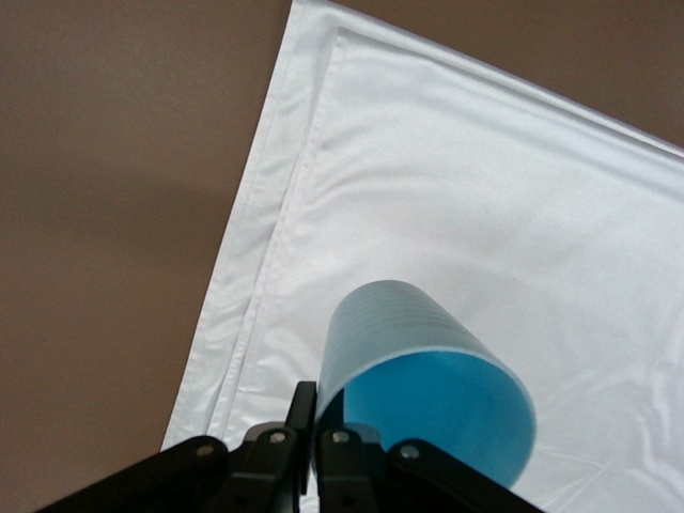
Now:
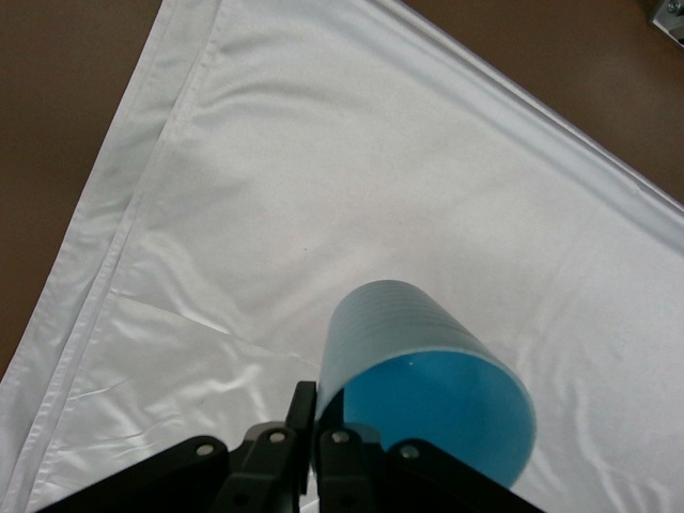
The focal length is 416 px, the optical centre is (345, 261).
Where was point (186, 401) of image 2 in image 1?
hidden
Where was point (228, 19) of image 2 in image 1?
[324, 117]
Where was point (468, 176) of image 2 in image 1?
[579, 222]
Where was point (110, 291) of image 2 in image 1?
[239, 390]
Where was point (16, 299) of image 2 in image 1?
[154, 410]
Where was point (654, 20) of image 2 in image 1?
out of view
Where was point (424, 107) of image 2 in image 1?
[527, 163]
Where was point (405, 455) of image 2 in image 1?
on the gripper
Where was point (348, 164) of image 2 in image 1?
[456, 232]
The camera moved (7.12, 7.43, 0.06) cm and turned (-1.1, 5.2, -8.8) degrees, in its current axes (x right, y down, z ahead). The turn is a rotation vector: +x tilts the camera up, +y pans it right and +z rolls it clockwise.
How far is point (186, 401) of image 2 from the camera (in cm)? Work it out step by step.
Same point in image 1: hidden, so can't triangulate
Estimated depth ≈ 46.3 cm
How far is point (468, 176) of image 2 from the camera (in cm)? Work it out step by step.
Same point in image 1: (579, 222)
Lens distortion: small
Corrected for the turn = (579, 222) rotated by (1.1, -5.2, 8.8) degrees = (536, 248)
Disparity in y = 248 − 176 = 72 px
Pixels from centre = 248 − 261 = -13 px
Depth = (focal length × move down − pixels from centre × move ahead) / disparity = (416 × 7.43 − (-13) × 0.06) / 72 = (3090.88 − (-0.78)) / 72 = 3091.66 / 72 = 42.9 cm
